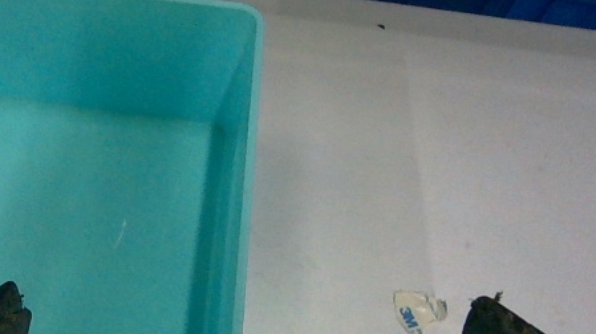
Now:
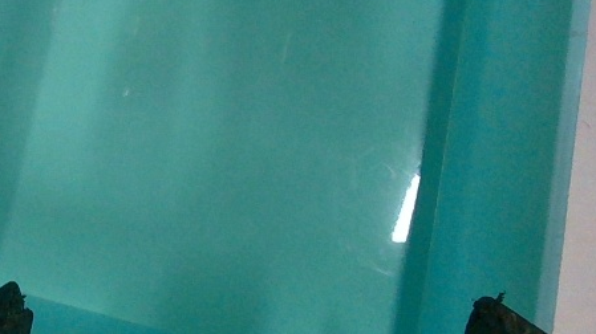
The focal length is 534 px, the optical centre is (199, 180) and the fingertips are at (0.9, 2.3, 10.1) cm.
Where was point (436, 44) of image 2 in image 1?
[201, 211]
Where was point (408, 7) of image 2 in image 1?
[184, 186]
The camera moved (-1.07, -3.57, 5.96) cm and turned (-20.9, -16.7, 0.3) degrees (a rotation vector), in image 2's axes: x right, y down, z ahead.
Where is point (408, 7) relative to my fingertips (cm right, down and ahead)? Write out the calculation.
Match in image 1: (184, 186)
Lens distortion: small
Corrected for the turn = (184, 186) rotated by (20.9, 16.7, -0.3) degrees = (349, -23)
Disparity in x = 349 - 408 = -59 px
Pixels from centre = 349 - 199 = 150 px
Depth = (focal length * move right - pixels from centre * move ahead) / disparity = (534 * (-1.07) - 150 * 5.96) / (-59) = (-571.38 - 894) / (-59) = -1465.38 / (-59) = 24.8 cm
Right of the camera = (x - centre x) * depth / focal length = (408 - 199) * 24.8 / 534 = 9.7 cm
Down from the camera = (y - centre y) * depth / focal length = (7 - 180) * 24.8 / 534 = -8.0 cm
From the fingertips = (right, down, depth) - fingertips = (9.7, -8.0, 24.8) - (0.9, 2.3, 10.1) = (8.8, -10.3, 14.7) cm
Between the fingers? no
